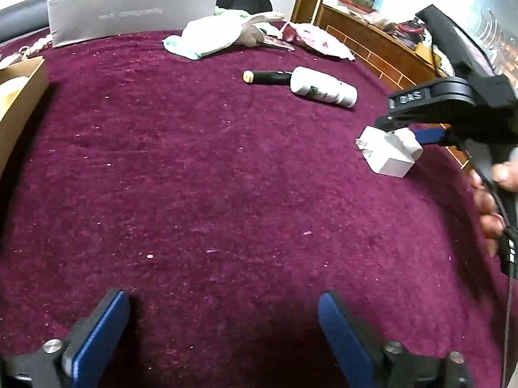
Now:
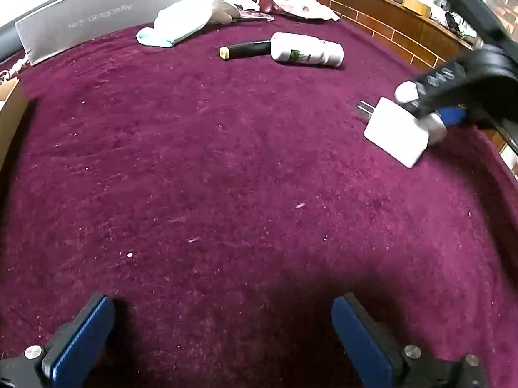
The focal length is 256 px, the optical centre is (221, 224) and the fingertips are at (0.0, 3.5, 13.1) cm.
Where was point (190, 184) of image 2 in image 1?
[212, 198]
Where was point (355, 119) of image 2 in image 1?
[359, 160]
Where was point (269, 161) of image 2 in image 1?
[284, 188]
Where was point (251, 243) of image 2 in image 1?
[263, 260]
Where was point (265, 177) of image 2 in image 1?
[280, 203]
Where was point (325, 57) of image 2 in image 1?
[340, 97]
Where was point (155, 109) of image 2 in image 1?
[180, 119]
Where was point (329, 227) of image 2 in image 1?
[330, 255]
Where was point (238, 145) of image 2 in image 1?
[257, 169]
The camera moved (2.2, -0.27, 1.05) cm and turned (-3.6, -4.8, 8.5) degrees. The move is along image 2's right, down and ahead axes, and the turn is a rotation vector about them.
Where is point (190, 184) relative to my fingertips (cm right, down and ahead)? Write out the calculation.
Match in image 1: (212, 198)
Lens distortion: small
Corrected for the turn = (212, 198) rotated by (3.6, 4.8, -8.5) degrees = (228, 182)
Shift in x = 228 - 190 = 38 px
Pixels from centre = 228 - 221 = 7 px
Depth = (focal length * move right - pixels from centre * move ahead) / shift = (256 * 2.2 - 7 * 1.05) / 38 = (563.2 - 7.35) / 38 = 555.85 / 38 = 14.6 cm
Right of the camera = (x - centre x) * depth / focal length = (190 - 221) * 14.6 / 256 = -1.8 cm
Down from the camera = (y - centre y) * depth / focal length = (184 - 224) * 14.6 / 256 = -2.3 cm
Offset = (right, down, depth) - fingertips = (-1.8, -2.3, 14.6) - (0.0, 3.5, 13.1) = (-1.8, -5.8, 1.5) cm
Would closing now pinch that exact spot? no
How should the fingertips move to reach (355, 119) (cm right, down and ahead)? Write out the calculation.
Match in image 1: (359, 160)
Lens distortion: too large to triangulate
Depth: about 18.1 cm
Right of the camera: about 11.3 cm
Down from the camera: about -8.8 cm
Offset = (right, down, depth) - fingertips = (11.3, -8.8, 18.1) - (0.0, 3.5, 13.1) = (11.3, -12.3, 5.0) cm
Would closing now pinch that exact spot? no
